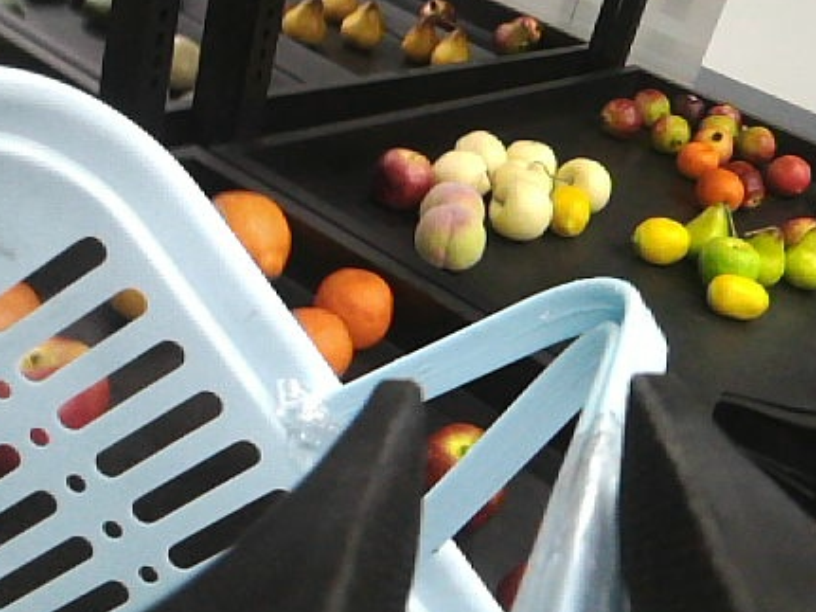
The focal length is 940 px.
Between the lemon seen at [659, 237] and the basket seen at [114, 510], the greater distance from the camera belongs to the lemon.
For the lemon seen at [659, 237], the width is 7.7 centimetres.
